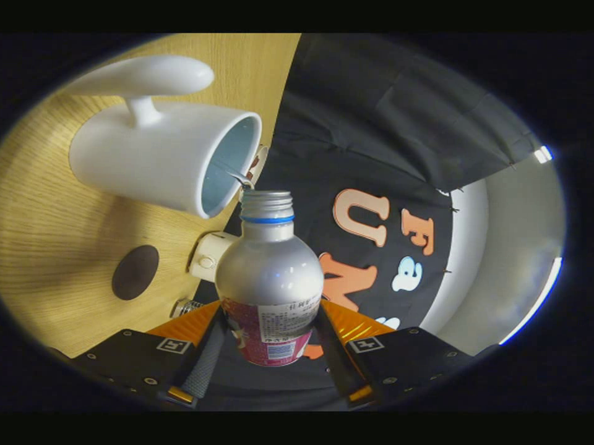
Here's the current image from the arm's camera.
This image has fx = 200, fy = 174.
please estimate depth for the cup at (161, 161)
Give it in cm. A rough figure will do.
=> ~5 centimetres
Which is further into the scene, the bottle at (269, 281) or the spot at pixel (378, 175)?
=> The spot at pixel (378, 175)
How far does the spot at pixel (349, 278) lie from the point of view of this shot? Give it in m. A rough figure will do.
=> ~0.74 metres
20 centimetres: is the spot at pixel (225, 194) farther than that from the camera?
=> No
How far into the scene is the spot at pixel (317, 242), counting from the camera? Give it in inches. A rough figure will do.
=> ~29 inches
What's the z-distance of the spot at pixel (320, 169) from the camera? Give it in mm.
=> ~771 millimetres
